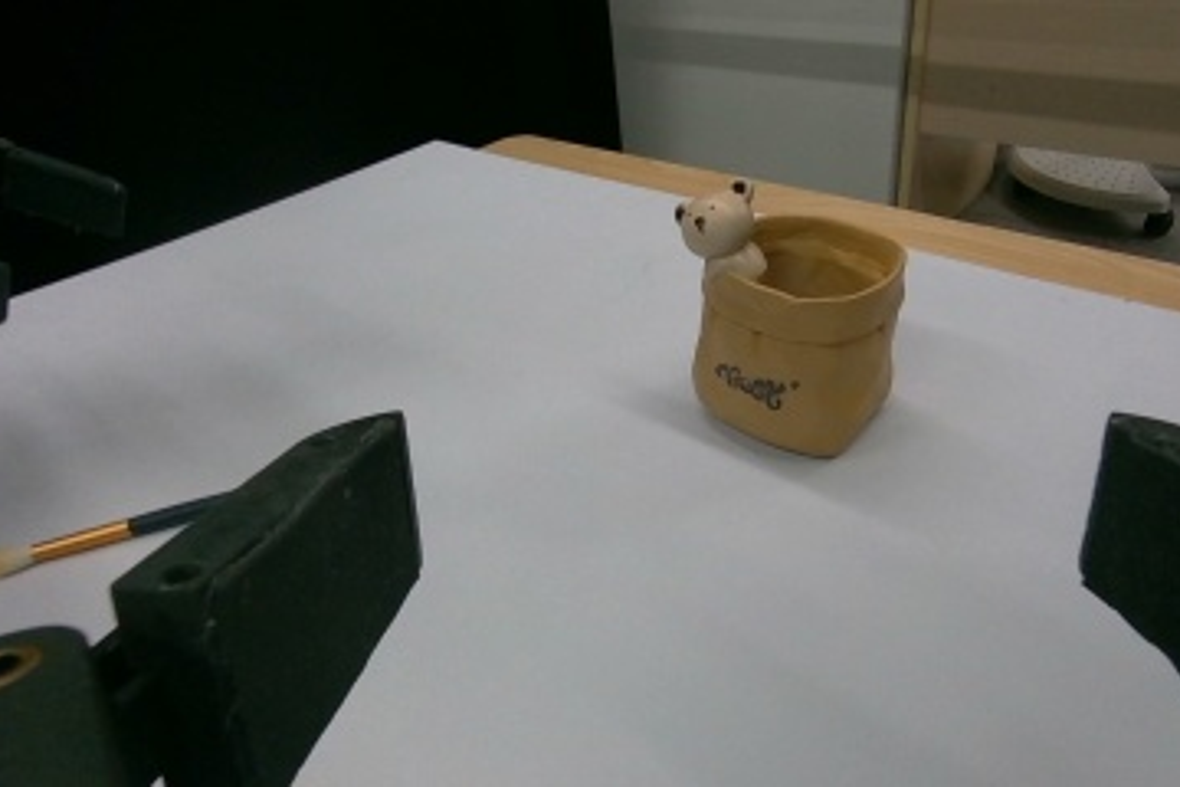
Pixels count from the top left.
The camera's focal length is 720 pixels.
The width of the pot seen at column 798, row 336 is 7.4cm.
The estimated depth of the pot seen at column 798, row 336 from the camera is 25.7cm.
